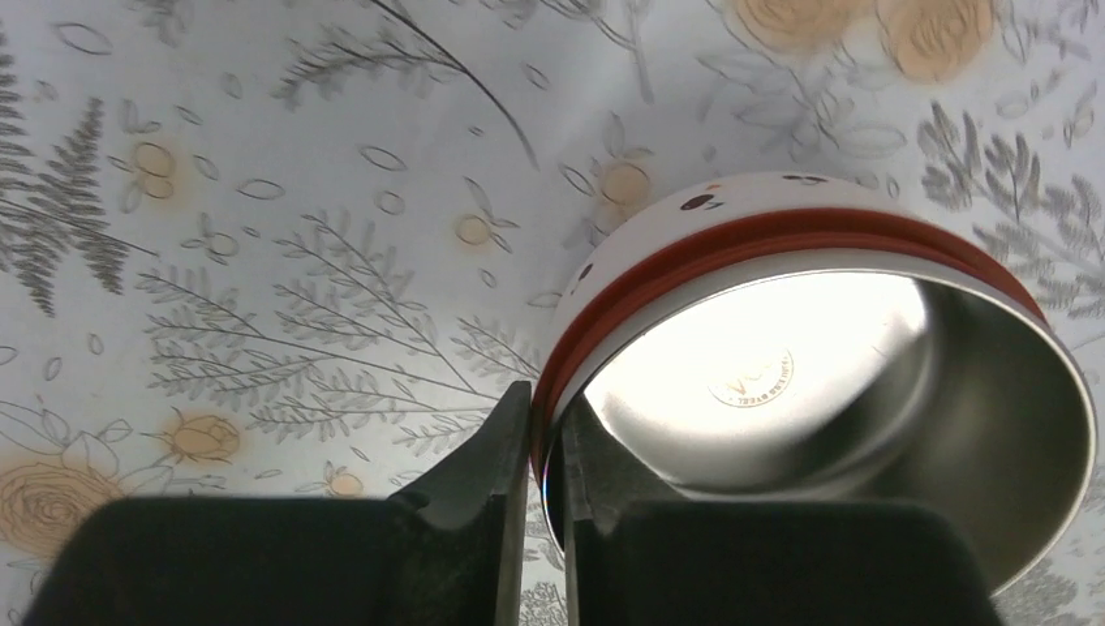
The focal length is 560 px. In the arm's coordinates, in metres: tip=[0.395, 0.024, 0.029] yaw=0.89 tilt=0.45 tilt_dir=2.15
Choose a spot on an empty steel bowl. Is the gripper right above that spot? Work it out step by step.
Empty steel bowl: at (834, 378)
Where the gripper would land: (537, 350)
Offset right in the picture ≈ 0.080 m
Offset up in the picture ≈ 0.000 m
Picture right, in the arm's axes = (cos(yaw), sin(yaw)) = (cos(0.89), sin(0.89)) = (0.629, 0.777)
Picture up, in the arm's axes = (-sin(yaw), cos(yaw)) = (-0.777, 0.629)
Move = offset right × picture right + offset up × picture up = 0.080 × (0.629, 0.777) + 0.000 × (-0.777, 0.629) = (0.050, 0.062) m
Goal = tip + move = (0.395, 0.024) + (0.050, 0.062) = (0.445, 0.086) m
Length of the move = √(0.050² + 0.062²) = 0.080 m
Lined up (within 0.02 m)? 0.080 ≥ 0.02, so no
